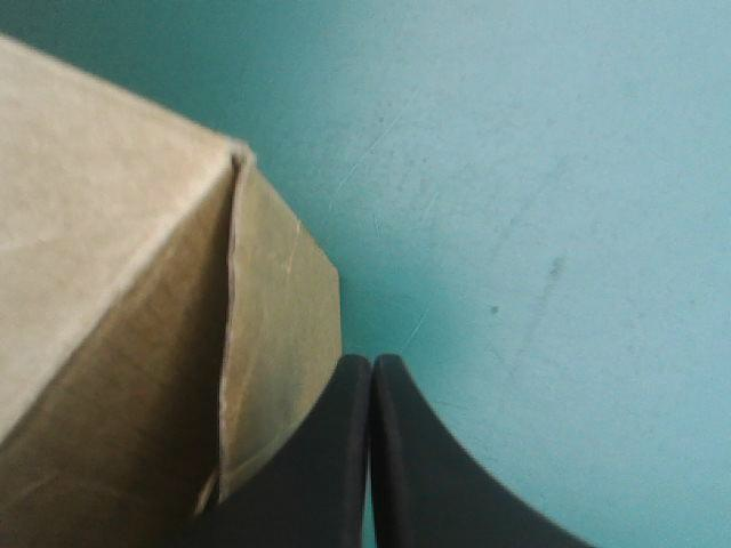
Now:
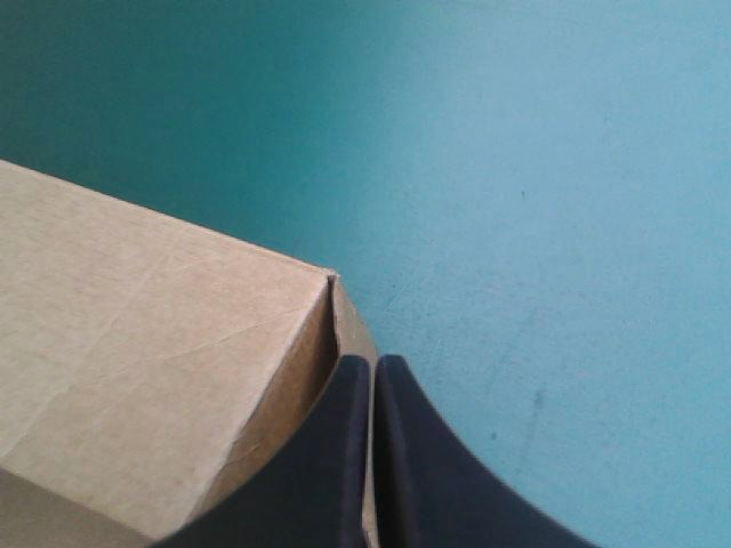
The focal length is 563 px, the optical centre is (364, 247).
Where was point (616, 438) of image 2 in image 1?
[644, 319]
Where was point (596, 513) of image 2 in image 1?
[608, 402]
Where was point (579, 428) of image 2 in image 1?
[601, 306]
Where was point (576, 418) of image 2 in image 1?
[599, 294]
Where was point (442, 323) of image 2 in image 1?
[442, 171]
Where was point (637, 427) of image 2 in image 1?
[673, 307]
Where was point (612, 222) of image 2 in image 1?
[685, 39]
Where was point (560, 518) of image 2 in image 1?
[564, 406]
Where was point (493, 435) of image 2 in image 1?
[495, 309]
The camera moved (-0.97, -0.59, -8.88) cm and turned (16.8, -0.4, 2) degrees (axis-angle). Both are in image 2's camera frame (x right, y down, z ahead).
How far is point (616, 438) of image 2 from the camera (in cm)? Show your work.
In image 1: (644, 319)
Lens distortion: small
With the camera's turn undone = (644, 319) rotated by (-16.8, 0.4, -2) degrees = (678, 488)
Shift in x = 678 - 616 = 62 px
Pixels from centre = 678 - 364 = 314 px
Depth = (focal length * move right - pixels from centre * move ahead) / shift = (563 * (-0.97) - 314 * (-8.88)) / 62 = (-546.11 - (-2788.32)) / 62 = 2242.21 / 62 = 36.2 cm
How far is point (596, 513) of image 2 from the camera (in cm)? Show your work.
In image 1: (608, 402)
Lens distortion: small
With the camera's turn undone = (608, 402) rotated by (-16.8, 0.4, -2) degrees = (656, 592)
Shift in y = 592 - 513 = 79 px
Pixels from centre = 592 - 247 = 345 px
Depth = (focal length * move down - pixels from centre * move ahead) / shift = (563 * (-0.59) - 345 * (-8.88)) / 79 = (-332.17 - (-3063.6)) / 79 = 2731.43 / 79 = 34.6 cm
